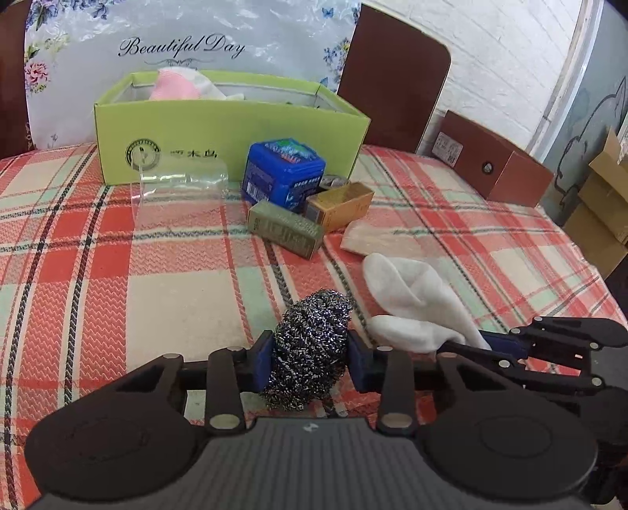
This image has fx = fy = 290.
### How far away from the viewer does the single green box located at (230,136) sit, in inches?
9.8

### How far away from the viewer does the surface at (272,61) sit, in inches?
13.0

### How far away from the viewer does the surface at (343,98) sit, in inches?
16.2

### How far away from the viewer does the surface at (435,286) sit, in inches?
7.5

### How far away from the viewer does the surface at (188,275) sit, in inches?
7.7

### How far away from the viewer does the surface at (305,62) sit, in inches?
13.7

